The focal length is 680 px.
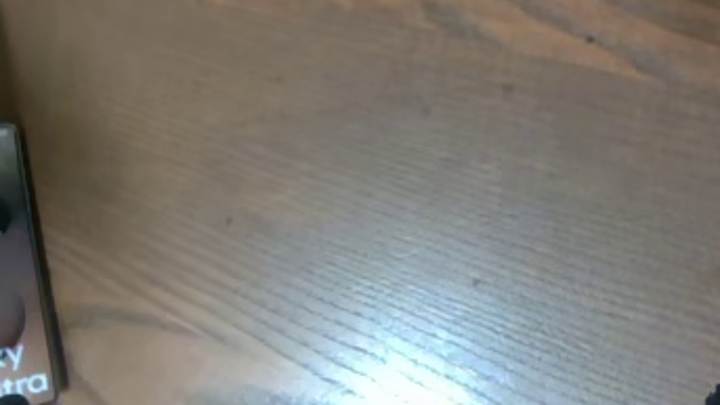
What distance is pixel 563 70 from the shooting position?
29.1 cm

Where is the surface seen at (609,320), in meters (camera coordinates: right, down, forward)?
(0.106, 0.050, 0.290)

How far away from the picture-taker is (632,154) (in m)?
0.284

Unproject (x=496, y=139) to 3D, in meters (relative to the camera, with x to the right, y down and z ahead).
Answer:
(0.061, -0.028, 0.302)

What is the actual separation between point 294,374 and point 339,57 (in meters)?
0.158

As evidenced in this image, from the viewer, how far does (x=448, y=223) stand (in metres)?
0.312

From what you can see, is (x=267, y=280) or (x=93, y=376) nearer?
(x=267, y=280)

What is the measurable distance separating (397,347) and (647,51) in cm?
17.1

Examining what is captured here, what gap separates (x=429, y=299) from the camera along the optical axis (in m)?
0.317

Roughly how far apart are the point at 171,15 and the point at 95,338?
0.605 feet

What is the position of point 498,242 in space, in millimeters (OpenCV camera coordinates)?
(62, 18, 305)

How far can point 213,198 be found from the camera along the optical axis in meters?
0.354

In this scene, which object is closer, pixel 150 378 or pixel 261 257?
pixel 261 257

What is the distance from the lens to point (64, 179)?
15.22 inches

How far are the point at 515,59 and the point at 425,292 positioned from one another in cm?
11.3

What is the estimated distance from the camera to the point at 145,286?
371 mm

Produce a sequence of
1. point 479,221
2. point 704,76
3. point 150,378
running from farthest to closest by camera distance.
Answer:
point 150,378
point 479,221
point 704,76

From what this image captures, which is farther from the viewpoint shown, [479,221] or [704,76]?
[479,221]

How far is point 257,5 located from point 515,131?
14.3 centimetres

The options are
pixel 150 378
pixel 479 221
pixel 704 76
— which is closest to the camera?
pixel 704 76

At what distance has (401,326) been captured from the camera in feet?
1.058

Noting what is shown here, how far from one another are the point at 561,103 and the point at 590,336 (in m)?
0.101

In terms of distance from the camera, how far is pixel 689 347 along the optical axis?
28.0cm
